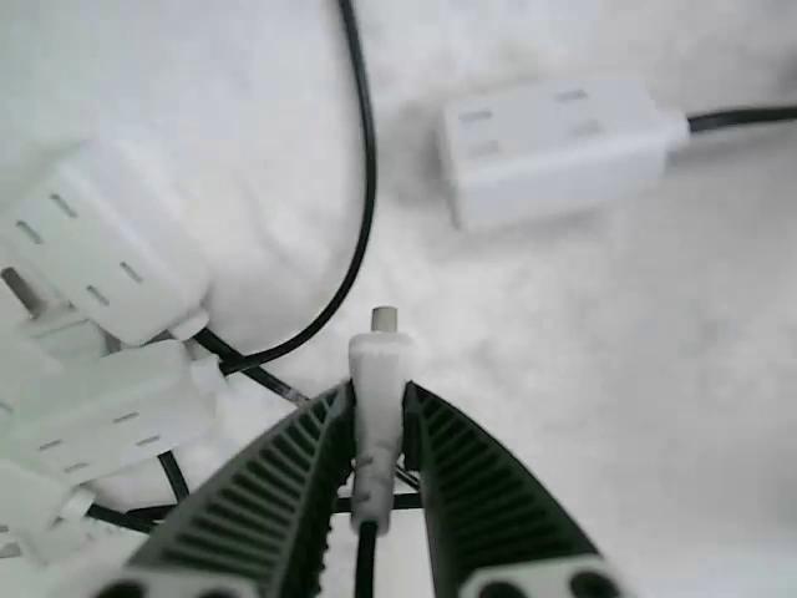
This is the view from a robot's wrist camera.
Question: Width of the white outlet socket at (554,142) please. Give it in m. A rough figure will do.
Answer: Probably around 0.03 m.

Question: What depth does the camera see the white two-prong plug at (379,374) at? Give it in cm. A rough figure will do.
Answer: The camera is 12 cm from the white two-prong plug at (379,374).

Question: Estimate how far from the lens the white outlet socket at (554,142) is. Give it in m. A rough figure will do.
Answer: Roughly 0.13 m.

